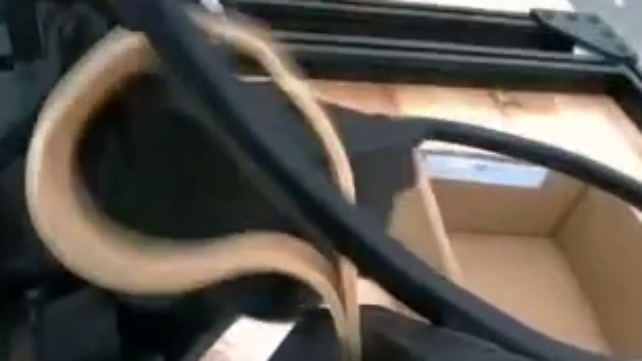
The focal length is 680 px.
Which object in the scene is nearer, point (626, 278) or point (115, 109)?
point (115, 109)

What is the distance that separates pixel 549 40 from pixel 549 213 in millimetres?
207

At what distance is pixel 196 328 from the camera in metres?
0.174

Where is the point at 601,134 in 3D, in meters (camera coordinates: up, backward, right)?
(0.029, -0.461, 0.184)

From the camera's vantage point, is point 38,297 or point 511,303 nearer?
point 38,297

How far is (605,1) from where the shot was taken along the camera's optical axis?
258.6 cm

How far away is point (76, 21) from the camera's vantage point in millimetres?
138

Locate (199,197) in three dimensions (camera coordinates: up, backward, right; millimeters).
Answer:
(-3, -128, -24)

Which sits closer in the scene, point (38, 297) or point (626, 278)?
point (38, 297)

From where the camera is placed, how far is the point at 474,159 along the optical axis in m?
0.322

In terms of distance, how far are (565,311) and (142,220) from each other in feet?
0.832

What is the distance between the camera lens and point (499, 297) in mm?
324

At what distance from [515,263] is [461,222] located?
0.034 meters

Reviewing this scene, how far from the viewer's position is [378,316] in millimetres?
98

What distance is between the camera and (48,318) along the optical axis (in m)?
0.138

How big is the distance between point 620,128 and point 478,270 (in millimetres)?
202

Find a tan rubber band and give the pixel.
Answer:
[107,174]

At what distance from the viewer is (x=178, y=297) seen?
0.548 feet
